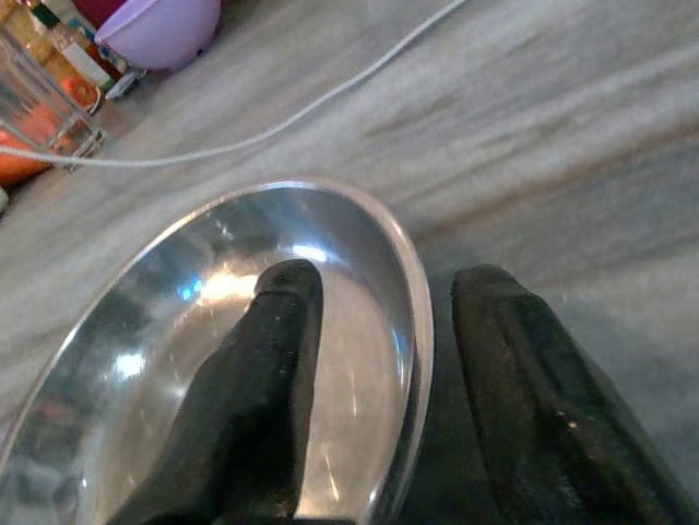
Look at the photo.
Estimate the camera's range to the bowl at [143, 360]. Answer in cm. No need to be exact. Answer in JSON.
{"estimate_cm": 19}

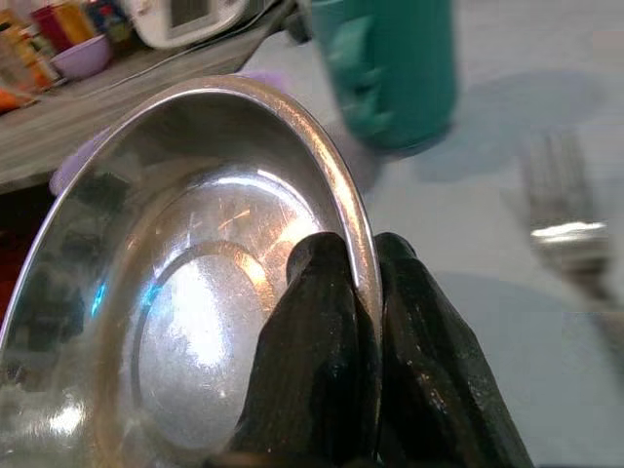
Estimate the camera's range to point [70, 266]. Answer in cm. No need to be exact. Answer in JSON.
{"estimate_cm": 16}

